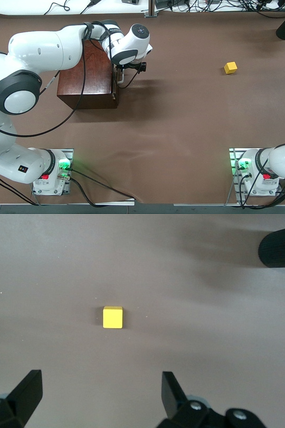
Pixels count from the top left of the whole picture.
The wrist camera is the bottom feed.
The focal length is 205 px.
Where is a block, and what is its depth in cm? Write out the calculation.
Position in the image: (112, 317)
Endpoints: (113, 306), (113, 328)
Size in the image = 328 - 306 = 22 px
Physical size ≈ 5.6 cm
Depth = focal length × physical size / size in the image = 205 × 5.6 / 22 = 52.2 cm
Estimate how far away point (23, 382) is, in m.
0.129
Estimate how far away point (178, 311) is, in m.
0.574
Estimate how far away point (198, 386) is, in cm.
60.7
